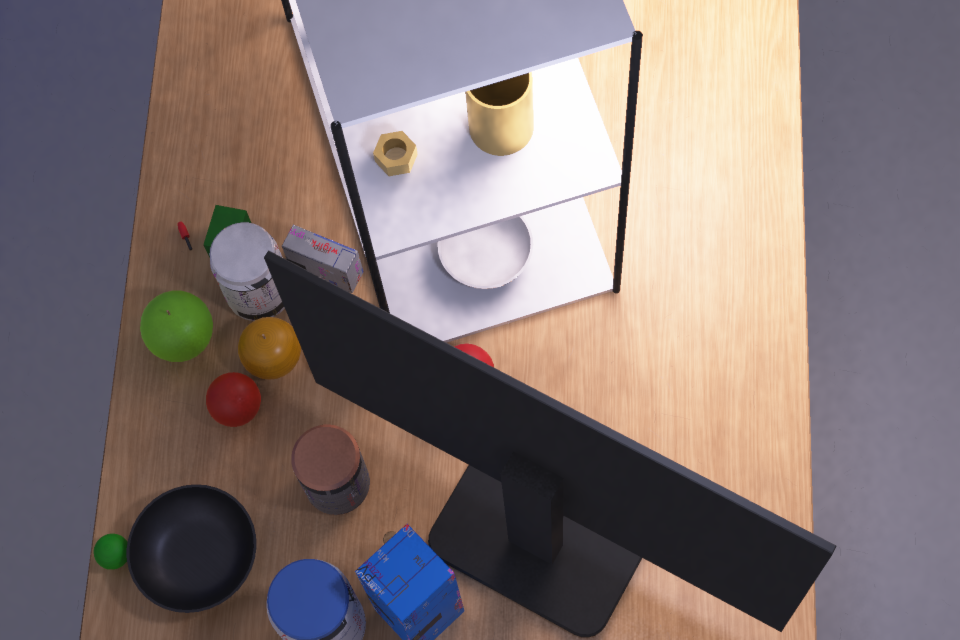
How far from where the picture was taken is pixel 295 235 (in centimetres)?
193.5

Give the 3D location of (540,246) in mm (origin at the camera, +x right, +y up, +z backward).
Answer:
(72, 87, -1977)

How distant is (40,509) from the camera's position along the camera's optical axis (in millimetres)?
2743

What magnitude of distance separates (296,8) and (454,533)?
597mm

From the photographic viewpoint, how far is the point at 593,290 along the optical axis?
195.4cm

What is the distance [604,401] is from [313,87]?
1.769ft

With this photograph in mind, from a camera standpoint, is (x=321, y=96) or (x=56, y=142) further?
(x=56, y=142)

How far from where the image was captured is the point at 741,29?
208.0 centimetres

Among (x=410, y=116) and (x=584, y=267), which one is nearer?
(x=410, y=116)

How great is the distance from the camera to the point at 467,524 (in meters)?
1.86

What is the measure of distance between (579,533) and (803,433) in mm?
280

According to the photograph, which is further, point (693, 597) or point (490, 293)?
point (490, 293)

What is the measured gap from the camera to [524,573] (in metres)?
1.83

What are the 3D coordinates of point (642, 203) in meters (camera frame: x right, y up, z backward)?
(0.194, 0.139, -2.001)

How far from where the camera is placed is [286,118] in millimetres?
2064

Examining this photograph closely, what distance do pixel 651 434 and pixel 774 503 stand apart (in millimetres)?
157

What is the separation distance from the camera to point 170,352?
1900mm
